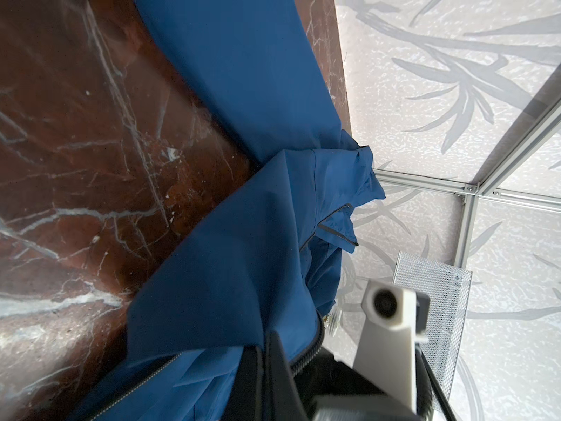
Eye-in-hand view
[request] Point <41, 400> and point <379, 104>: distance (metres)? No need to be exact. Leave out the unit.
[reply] 0.74
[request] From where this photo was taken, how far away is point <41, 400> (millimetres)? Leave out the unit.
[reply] 140
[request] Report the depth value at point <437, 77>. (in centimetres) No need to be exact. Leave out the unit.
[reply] 52
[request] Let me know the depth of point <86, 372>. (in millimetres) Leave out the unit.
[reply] 162
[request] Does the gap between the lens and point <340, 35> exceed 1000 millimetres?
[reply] No.
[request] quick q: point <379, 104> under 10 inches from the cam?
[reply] No.
